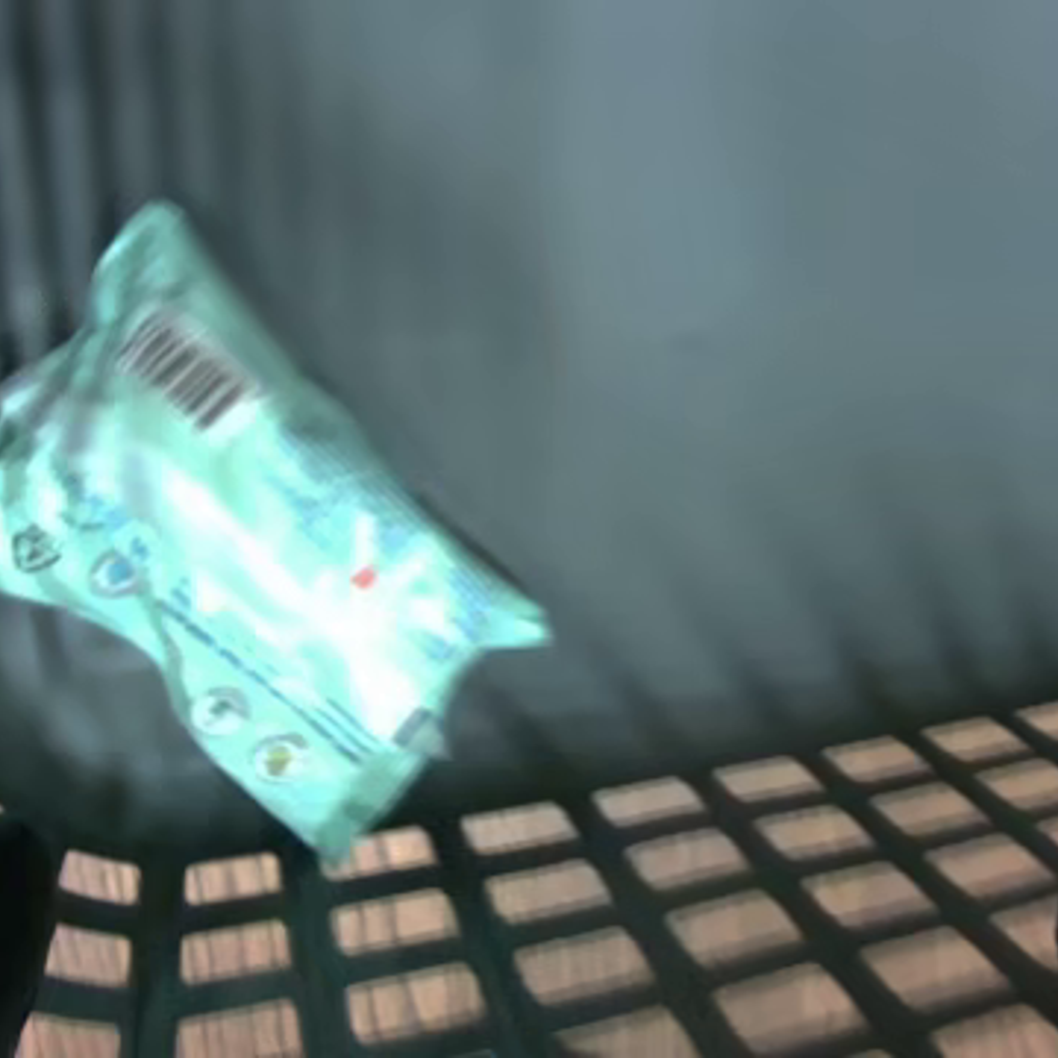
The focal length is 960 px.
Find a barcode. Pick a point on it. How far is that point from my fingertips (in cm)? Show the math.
Where the fingertips would meet: pixel (532, 870), depth ≈ 9.5 cm
Barcode: pixel (180, 365), depth ≈ 19.4 cm
Ahead = object depth - fingertip depth = 19.4 - 9.5 = 9.9 cm
Right of the fingertips ≈ -7.3 cm
Down from the fingertips ≈ -6.8 cm
Straight-line distance = sqrt(ahead^2 + right^2 + down^2) = sqrt(9.9^2 + (-7.3)^2 + (-6.8)^2) = 14.1 cm
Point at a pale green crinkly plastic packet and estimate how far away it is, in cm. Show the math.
Pixel: (180, 504)
Opposite edges: (25, 374), (451, 687)
Span in pixels = sqrt((451 - 25)^2 + (687 - 374)^2) = 529 px
True span ≈ 11.5 cm
Distance from the camera = focal length * true span / span in pixels = 960 * 11.5 / 529 = 20.9 cm
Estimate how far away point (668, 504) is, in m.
0.263
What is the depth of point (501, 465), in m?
0.248
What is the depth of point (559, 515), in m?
0.255
